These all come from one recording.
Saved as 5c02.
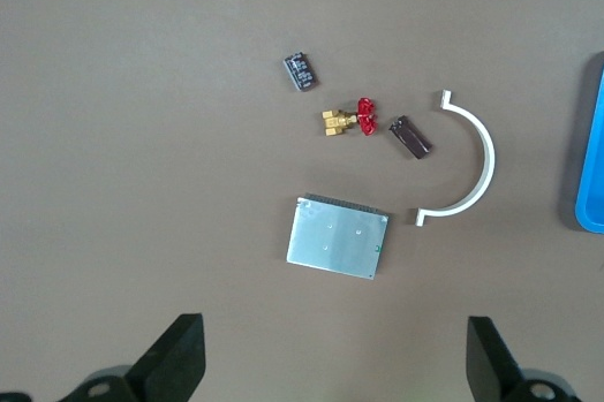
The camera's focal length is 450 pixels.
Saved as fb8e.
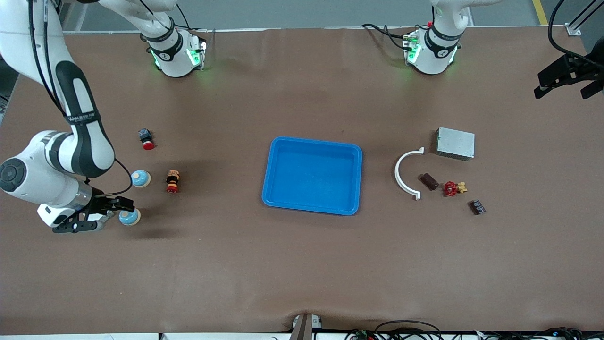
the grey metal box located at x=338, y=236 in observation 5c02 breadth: 13.0 cm.
